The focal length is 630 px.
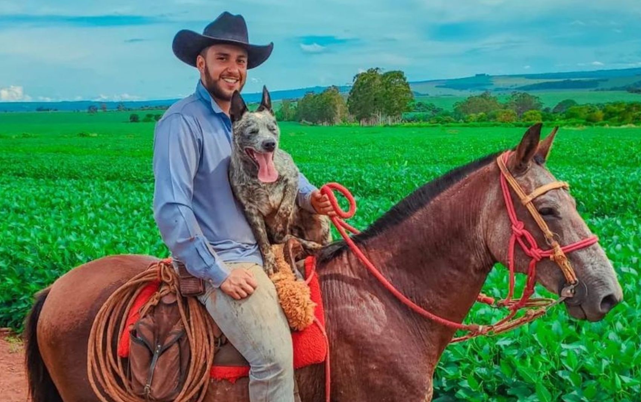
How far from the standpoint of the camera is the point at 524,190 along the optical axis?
9.22 feet

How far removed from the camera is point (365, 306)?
123 inches

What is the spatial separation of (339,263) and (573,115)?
2127 inches

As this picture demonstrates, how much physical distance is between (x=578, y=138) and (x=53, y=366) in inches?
1622

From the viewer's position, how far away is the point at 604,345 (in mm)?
4413

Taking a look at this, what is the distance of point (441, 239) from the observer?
310 centimetres

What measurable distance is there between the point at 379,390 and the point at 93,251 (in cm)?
588

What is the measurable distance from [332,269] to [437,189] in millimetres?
687

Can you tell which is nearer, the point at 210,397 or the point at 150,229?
the point at 210,397

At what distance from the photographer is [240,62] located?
3.19 metres

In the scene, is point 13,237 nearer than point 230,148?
No

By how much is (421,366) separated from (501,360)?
139 cm

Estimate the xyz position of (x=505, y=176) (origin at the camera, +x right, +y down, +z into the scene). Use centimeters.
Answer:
(85, -11, 286)

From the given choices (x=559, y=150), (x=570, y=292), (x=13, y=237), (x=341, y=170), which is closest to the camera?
(x=570, y=292)

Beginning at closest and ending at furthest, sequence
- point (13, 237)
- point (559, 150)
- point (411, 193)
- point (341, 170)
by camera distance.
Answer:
point (411, 193) → point (13, 237) → point (341, 170) → point (559, 150)

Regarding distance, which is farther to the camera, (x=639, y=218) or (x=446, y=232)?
(x=639, y=218)

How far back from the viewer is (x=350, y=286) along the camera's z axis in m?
3.20

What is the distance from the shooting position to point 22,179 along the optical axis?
24647 millimetres

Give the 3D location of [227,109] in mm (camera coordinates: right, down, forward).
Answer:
(-477, -466, 3201)

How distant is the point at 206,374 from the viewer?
3008mm

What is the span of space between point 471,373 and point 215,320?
209cm

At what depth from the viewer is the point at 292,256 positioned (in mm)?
3252

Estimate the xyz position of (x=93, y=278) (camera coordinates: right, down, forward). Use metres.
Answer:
(-1.27, 0.44, 3.51)
